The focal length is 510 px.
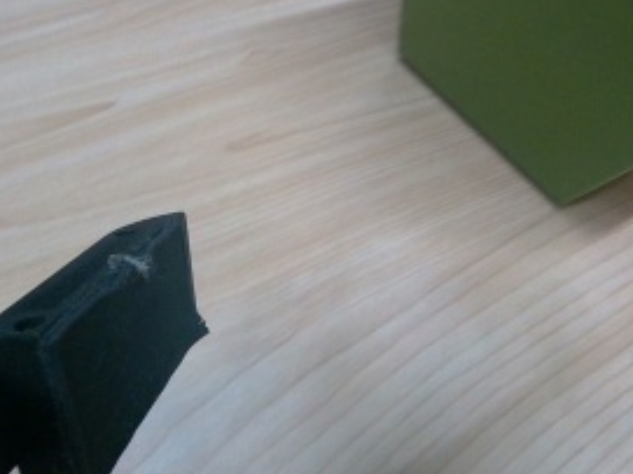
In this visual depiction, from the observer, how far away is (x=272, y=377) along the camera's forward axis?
0.530ft

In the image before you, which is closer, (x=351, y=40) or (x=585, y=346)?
(x=585, y=346)

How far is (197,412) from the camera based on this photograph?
0.16 m

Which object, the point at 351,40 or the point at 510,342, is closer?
the point at 510,342

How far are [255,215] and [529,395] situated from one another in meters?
0.12

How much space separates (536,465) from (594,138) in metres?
0.11

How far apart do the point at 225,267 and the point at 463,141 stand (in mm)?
116

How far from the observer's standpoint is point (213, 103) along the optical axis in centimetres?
24.1

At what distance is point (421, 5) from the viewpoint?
0.720ft

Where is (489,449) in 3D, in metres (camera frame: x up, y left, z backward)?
(-0.062, -0.050, -0.143)

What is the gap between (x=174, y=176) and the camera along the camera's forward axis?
21.4 centimetres

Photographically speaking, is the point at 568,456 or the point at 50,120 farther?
the point at 50,120

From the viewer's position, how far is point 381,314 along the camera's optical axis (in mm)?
172

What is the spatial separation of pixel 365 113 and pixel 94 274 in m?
0.18

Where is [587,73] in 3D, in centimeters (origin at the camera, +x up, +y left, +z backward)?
(5.4, -9.0, -15.6)

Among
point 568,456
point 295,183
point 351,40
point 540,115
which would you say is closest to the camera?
point 568,456

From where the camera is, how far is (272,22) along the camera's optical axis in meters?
0.28

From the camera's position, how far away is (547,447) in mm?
142

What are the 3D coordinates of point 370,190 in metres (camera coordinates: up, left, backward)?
(0.019, -0.022, -0.205)

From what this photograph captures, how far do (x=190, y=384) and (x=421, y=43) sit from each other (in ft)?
0.58

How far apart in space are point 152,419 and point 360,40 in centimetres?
20.8

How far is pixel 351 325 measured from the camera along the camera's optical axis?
0.556 feet

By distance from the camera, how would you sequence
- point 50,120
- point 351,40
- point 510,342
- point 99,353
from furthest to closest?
point 351,40 > point 50,120 > point 510,342 > point 99,353
